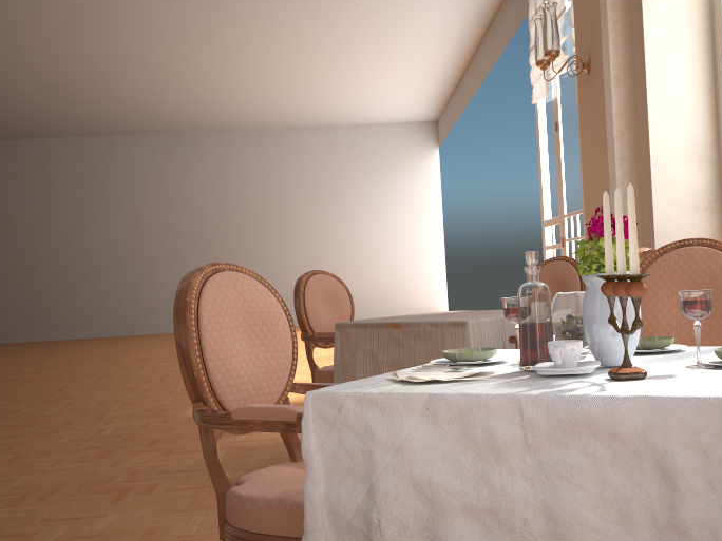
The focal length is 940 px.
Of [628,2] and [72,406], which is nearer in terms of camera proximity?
[628,2]

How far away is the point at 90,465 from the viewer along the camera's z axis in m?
4.86

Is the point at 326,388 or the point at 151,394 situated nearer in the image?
the point at 326,388

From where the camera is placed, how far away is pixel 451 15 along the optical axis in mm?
11379

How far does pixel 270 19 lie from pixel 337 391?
10.2 meters

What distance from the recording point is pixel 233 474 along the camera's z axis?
4.38m

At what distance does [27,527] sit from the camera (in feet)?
11.9

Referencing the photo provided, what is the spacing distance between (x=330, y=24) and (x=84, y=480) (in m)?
8.22

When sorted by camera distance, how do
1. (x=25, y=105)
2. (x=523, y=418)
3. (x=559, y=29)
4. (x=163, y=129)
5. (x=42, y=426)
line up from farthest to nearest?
1. (x=163, y=129)
2. (x=25, y=105)
3. (x=559, y=29)
4. (x=42, y=426)
5. (x=523, y=418)

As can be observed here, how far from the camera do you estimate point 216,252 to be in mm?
19062

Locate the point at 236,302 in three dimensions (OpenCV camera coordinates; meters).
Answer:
(-0.29, 0.08, 2.25)

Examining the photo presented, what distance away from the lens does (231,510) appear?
6.57 ft

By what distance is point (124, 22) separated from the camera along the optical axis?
440 inches

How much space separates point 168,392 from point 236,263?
36.4 feet

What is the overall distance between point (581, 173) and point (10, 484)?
4.69 metres

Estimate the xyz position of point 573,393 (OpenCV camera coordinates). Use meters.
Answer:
(0.32, 0.19, 1.39)

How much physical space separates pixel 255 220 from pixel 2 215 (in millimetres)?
4922

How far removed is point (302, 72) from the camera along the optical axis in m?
14.1

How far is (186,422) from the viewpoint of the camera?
619 cm

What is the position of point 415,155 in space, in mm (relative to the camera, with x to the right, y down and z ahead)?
(1115, -2344, 19122)

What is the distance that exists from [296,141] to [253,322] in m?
17.1

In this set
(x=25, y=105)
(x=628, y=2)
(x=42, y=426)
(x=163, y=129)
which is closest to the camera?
(x=628, y=2)

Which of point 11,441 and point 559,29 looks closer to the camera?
point 11,441
